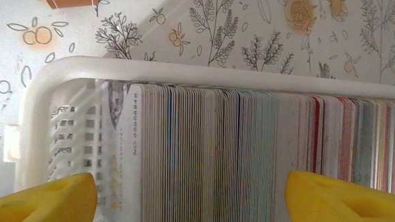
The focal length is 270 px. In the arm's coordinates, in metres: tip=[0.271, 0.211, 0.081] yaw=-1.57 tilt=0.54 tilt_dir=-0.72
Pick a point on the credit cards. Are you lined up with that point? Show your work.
Credit cards: at (240, 159)
Going straight down, the gripper lands at: (179, 172)
Error right in the image ~ 0.028 m
Error up in the image ~ 0.002 m
Image right, in the arm's axes = (cos(yaw), sin(yaw)) = (cos(-1.57), sin(-1.57)) = (0.001, -1.000)
Image up, in the arm's axes = (-sin(yaw), cos(yaw)) = (1.000, 0.001)
Move = error right * image right + error up * image up = 0.028 * (0.001, -1.000) + 0.002 * (1.000, 0.001) = (0.002, -0.028) m
Target = tip + move = (0.271, 0.211) + (0.002, -0.028) = (0.273, 0.183) m
Length of the move = sqrt(0.002**2 + (-0.028)**2) = 0.028 m
Lined up (within 0.02 m)? 0.028 >= 0.02, so no
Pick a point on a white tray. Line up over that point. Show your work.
White tray: at (173, 68)
Going straight down, the gripper lands at: (179, 172)
Error right in the image ~ 0.004 m
Error up in the image ~ 0.042 m
Image right, in the arm's axes = (cos(yaw), sin(yaw)) = (cos(-1.57), sin(-1.57)) = (0.001, -1.000)
Image up, in the arm's axes = (-sin(yaw), cos(yaw)) = (1.000, 0.001)
Move = error right * image right + error up * image up = 0.004 * (0.001, -1.000) + 0.042 * (1.000, 0.001) = (0.042, -0.004) m
Target = tip + move = (0.271, 0.211) + (0.042, -0.004) = (0.313, 0.207) m
Length of the move = sqrt(0.042**2 + (-0.004)**2) = 0.042 m
Lined up to begin with (within 0.02 m)? 0.042 >= 0.02, so no
